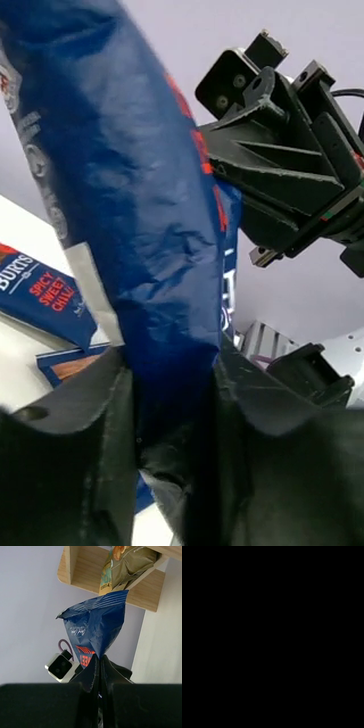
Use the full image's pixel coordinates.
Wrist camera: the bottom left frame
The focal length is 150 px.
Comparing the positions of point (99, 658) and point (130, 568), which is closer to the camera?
point (99, 658)

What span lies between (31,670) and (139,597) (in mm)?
644

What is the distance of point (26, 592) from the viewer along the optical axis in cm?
77.1

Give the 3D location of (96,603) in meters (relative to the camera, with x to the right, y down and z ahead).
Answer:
(0.006, -0.035, 0.153)

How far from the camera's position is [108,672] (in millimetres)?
93

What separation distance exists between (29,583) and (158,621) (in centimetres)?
65.7

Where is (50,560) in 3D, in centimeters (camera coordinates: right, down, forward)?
(-20.5, -39.6, 78.2)

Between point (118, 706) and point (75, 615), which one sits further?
point (75, 615)

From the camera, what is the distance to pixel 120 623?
5.05 inches

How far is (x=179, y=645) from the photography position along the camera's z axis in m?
0.478

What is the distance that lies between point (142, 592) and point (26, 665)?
675mm

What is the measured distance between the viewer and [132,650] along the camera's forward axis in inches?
33.26

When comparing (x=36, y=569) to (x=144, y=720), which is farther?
(x=36, y=569)

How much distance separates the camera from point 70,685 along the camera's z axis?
0.034m

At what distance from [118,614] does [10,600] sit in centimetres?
78.0

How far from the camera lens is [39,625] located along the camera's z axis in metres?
0.780

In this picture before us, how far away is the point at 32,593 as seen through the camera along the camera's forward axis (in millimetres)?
774

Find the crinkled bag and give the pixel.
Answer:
[94,627]
